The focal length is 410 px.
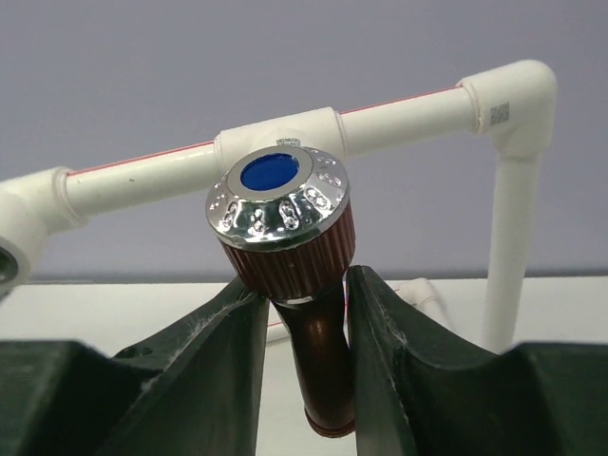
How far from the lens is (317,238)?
0.326ft

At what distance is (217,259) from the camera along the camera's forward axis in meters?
0.701

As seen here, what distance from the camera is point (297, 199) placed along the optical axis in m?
0.101

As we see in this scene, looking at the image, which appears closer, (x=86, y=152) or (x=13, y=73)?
(x=13, y=73)

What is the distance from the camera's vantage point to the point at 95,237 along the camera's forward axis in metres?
0.719

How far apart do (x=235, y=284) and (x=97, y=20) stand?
0.488 meters

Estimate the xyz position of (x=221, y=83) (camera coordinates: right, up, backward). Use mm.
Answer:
(-99, 176, -498)

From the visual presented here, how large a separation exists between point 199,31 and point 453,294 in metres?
0.485

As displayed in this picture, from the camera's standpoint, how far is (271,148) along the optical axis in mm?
117

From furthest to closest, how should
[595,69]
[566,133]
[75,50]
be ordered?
[75,50] > [566,133] > [595,69]

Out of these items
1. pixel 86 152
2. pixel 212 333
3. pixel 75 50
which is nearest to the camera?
pixel 212 333

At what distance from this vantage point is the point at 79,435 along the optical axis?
38 millimetres

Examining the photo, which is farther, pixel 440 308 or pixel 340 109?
pixel 440 308

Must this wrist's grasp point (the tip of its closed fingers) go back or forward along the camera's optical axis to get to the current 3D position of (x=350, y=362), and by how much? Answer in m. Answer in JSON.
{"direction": "back", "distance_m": 0.019}

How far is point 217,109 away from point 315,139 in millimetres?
356

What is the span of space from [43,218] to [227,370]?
0.570 feet

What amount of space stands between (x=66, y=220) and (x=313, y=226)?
169mm

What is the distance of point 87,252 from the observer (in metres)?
0.745

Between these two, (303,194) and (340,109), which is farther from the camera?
(340,109)

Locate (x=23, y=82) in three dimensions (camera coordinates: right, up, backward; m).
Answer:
(-0.370, 0.192, -0.544)

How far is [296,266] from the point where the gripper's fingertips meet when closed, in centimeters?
4.8

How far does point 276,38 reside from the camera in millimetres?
455

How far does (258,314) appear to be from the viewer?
12.3 cm

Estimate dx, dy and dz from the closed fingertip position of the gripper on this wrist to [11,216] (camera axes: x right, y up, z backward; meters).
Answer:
(-0.138, 0.023, -0.044)

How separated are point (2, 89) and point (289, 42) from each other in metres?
0.404

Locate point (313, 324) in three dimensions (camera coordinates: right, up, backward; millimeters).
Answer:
(3, -28, -118)

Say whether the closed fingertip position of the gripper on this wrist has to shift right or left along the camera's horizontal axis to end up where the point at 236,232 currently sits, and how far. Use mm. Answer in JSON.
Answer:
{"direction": "left", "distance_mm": 18}
